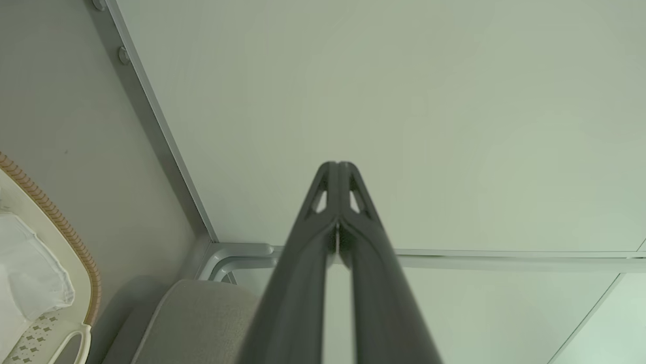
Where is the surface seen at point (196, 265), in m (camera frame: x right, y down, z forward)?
(-0.366, 0.243, 0.954)

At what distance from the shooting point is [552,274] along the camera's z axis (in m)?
0.84

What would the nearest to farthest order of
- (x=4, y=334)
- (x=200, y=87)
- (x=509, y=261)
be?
(x=4, y=334)
(x=200, y=87)
(x=509, y=261)

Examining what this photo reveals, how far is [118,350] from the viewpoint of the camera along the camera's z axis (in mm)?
613

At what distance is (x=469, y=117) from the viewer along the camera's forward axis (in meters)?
0.58

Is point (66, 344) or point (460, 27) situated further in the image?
point (460, 27)

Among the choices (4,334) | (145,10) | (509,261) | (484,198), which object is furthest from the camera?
(509,261)

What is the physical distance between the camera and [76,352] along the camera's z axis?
411 mm

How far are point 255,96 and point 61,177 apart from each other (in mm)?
355

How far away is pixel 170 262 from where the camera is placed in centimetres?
82.9

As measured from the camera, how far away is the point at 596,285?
855 mm

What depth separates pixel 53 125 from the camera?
1.662 ft

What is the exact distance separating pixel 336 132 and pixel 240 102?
20.2 cm

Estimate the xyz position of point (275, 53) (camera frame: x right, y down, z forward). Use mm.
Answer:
(-84, -229, 551)

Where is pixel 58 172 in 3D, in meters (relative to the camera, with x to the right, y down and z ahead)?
(-0.437, -0.014, 0.520)

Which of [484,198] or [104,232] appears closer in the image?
[104,232]

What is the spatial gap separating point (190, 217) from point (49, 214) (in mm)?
559

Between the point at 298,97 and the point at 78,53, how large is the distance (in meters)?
0.40

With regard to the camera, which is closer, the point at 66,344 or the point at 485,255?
the point at 66,344

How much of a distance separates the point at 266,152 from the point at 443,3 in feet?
1.45

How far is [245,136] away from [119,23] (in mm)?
303

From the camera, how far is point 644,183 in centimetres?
62.3

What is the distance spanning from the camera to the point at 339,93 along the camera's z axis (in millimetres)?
587
